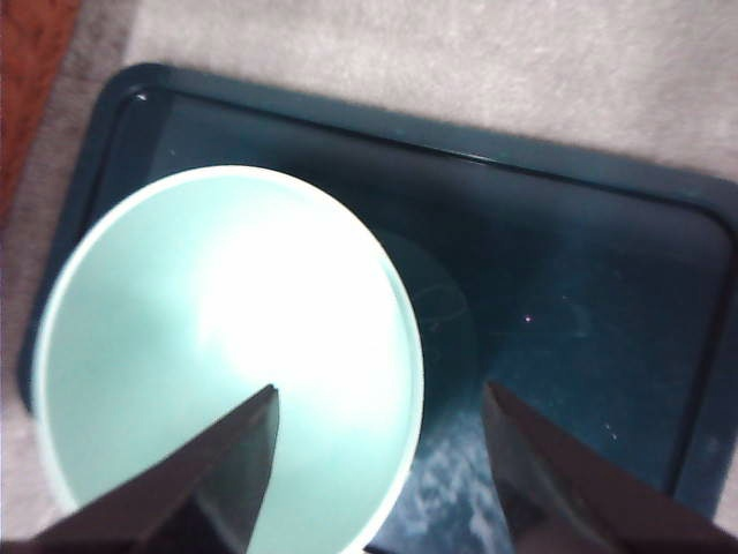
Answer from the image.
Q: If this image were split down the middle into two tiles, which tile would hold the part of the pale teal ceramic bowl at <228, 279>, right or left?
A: left
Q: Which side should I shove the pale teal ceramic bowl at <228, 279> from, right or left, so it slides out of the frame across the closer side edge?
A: right
